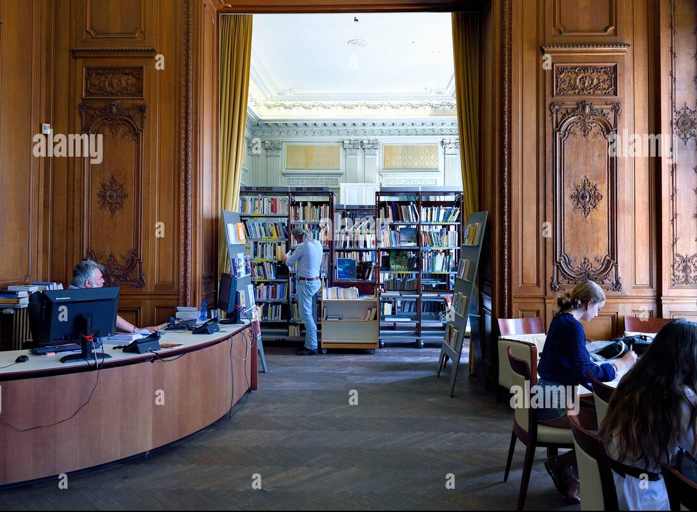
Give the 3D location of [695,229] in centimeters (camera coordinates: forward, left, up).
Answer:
(470, -358, 27)

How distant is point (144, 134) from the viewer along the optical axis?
201 inches

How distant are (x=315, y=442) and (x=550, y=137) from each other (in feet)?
12.6

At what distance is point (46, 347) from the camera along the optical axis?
339 cm

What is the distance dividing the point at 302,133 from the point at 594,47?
23.3 feet

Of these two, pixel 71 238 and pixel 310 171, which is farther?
pixel 310 171

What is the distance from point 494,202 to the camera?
16.4 ft

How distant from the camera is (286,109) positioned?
34.8 ft

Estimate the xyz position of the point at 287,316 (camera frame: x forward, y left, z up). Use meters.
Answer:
(8.18, 1.08, -1.08)

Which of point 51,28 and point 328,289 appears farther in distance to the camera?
point 328,289

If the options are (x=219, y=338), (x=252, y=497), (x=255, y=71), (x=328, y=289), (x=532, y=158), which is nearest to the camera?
(x=252, y=497)

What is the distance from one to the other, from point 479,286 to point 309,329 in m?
2.83

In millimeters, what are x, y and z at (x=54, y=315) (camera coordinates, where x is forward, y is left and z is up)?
(3214, 2043, -416)

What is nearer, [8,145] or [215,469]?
[215,469]

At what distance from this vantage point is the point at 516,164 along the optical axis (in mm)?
4882

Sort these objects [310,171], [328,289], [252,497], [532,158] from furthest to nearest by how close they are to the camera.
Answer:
[310,171]
[328,289]
[532,158]
[252,497]

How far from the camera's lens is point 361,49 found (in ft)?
25.7

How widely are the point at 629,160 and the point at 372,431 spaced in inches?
150

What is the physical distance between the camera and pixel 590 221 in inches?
189

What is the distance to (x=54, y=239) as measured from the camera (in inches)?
200

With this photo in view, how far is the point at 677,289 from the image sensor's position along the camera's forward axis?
470 centimetres

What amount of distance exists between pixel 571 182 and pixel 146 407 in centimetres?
451

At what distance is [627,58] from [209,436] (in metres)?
5.54
